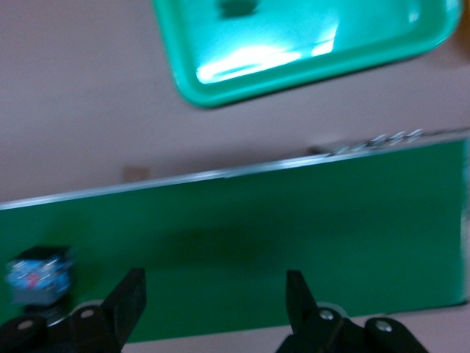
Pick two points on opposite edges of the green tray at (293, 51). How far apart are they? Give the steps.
Actual span ≈ 22.8 cm
Edges: (166, 54), (421, 54)
Apparent span = 421 - 166 = 255 px
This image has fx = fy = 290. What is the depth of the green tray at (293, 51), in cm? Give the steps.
Distance from the camera = focal length * actual span / apparent span = 290 * 22.8 / 255 = 25.9 cm
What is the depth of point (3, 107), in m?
0.294
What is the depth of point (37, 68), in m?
0.284
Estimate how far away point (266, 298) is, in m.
0.253
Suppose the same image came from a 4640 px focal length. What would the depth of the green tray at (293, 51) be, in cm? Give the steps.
Distance from the camera = focal length * actual span / apparent span = 4640 * 22.8 / 255 = 414.9 cm
